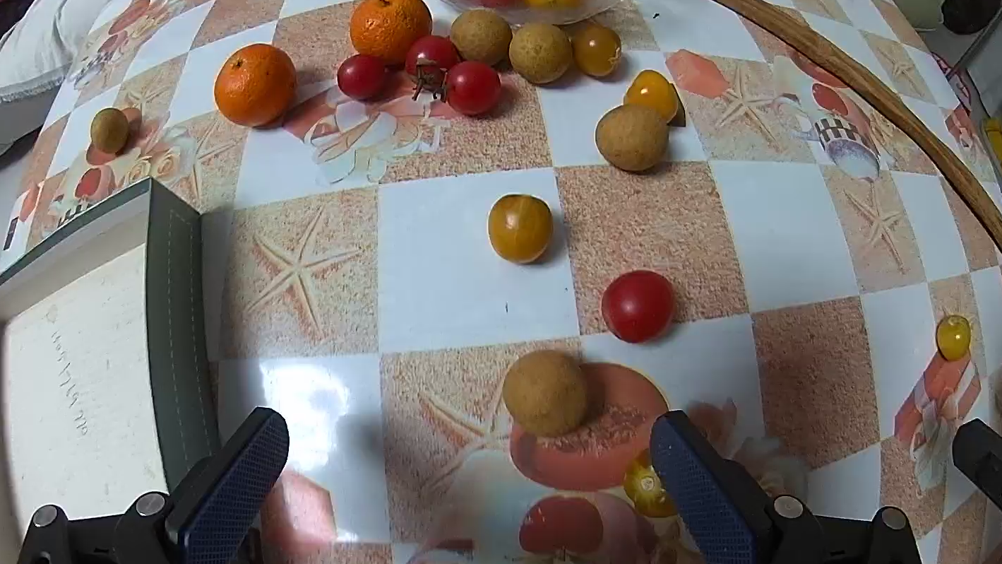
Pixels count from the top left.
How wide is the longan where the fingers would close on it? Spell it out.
twenty-four millimetres

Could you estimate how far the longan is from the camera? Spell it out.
one hundred sixteen millimetres

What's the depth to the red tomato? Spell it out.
one hundred twenty-two millimetres

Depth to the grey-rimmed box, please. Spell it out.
one hundred thirty-three millimetres

